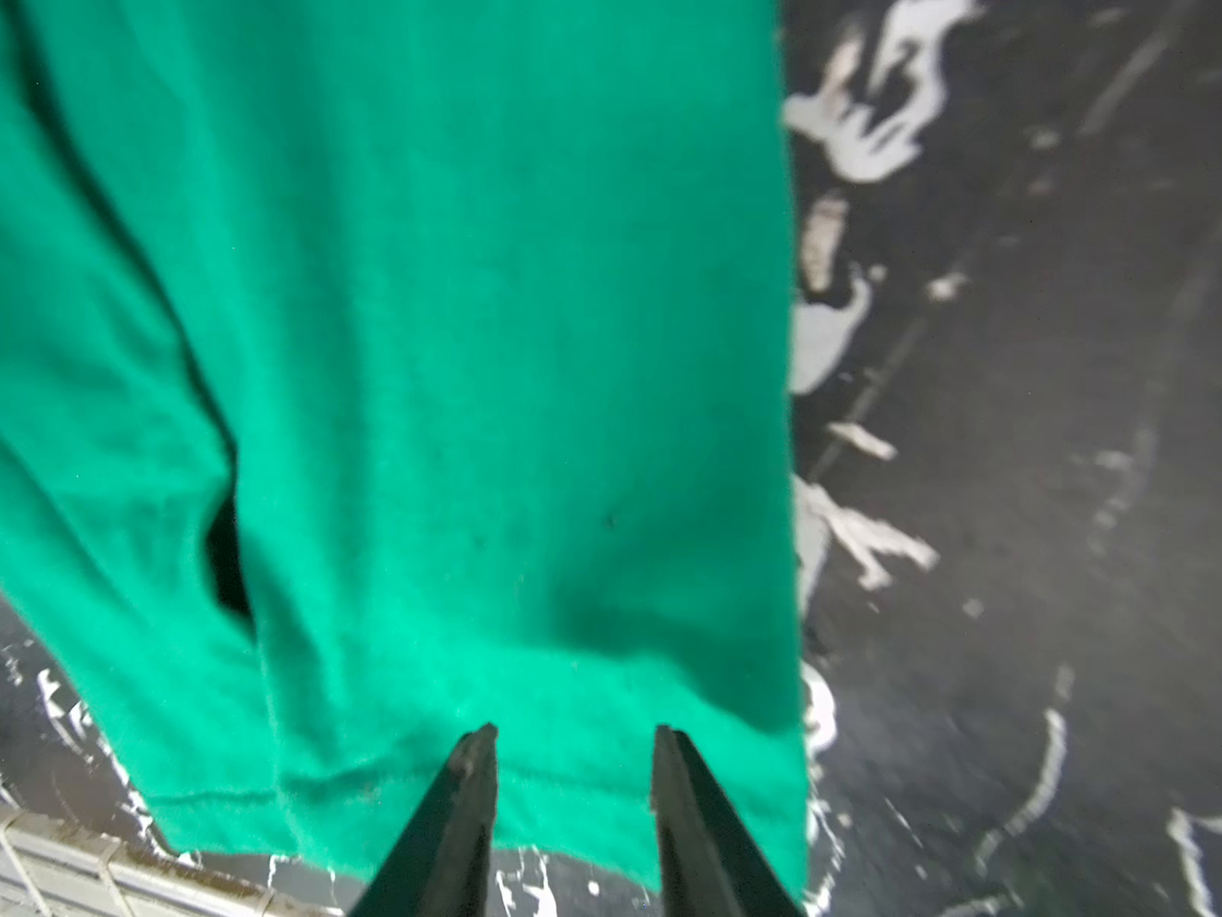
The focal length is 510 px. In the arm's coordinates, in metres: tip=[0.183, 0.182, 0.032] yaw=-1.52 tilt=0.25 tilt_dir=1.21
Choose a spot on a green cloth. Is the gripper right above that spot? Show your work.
Green cloth: at (370, 265)
Spot straight below the gripper: (600, 673)
Offset right in the picture ≈ -0.041 m
Offset up in the picture ≈ 0.080 m
Picture right, in the arm's axes = (cos(yaw), sin(yaw)) = (cos(-1.52), sin(-1.52)) = (0.051, -0.999)
Picture up, in the arm's axes = (-sin(yaw), cos(yaw)) = (0.999, 0.051)
Move = offset right × picture right + offset up × picture up = -0.041 × (0.051, -0.999) + 0.080 × (0.999, 0.051) = (0.078, 0.045) m
Target = tip + move = (0.183, 0.182) + (0.078, 0.045) = (0.261, 0.227) m
Length of the move = √(0.078² + 0.045²) = 0.090 m
Lined up (within 0.02 m)? 0.090 ≥ 0.02, so no
